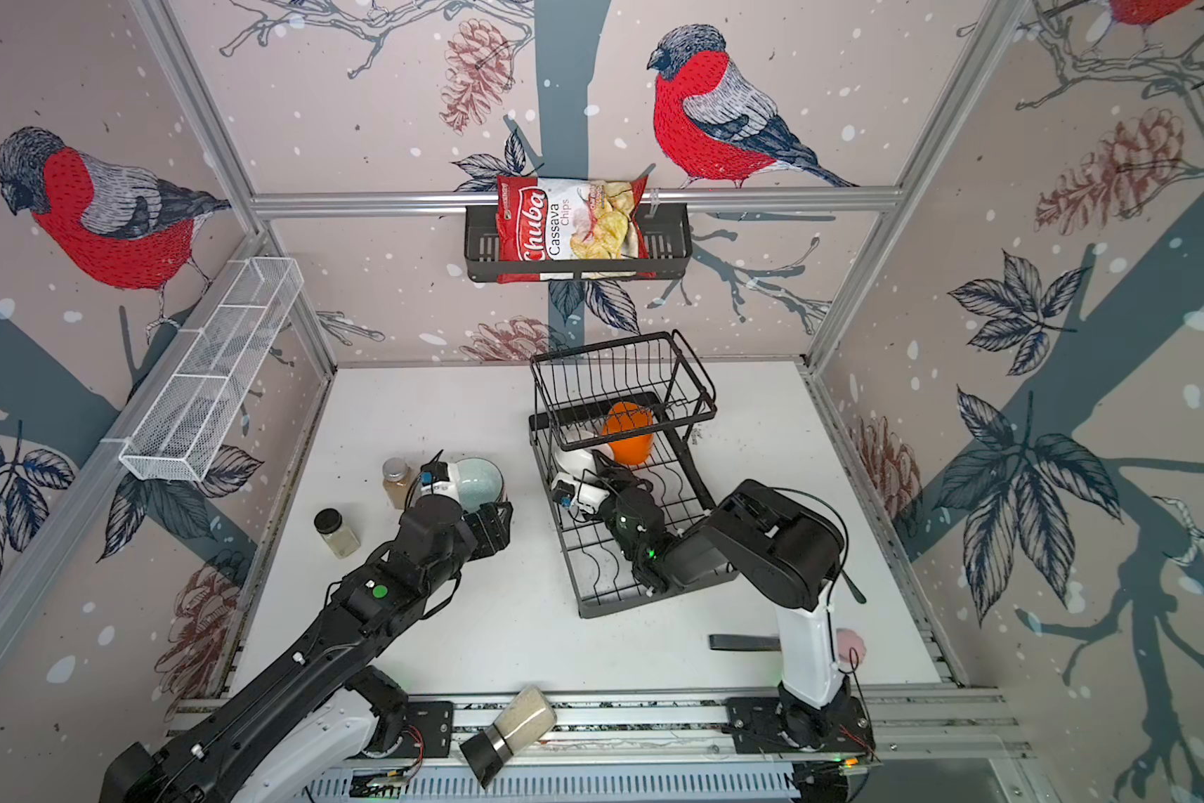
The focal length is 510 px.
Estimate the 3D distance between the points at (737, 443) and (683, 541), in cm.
47.7
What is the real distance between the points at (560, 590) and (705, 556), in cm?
32.5
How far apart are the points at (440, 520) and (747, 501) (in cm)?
35.4
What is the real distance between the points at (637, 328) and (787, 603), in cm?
79.4
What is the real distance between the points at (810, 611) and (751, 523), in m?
0.111
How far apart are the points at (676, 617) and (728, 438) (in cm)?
40.6
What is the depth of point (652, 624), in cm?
84.7
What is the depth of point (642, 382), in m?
0.930
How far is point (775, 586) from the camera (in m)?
0.531
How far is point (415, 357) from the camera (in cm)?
126.2
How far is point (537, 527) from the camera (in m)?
0.955
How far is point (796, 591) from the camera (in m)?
0.512
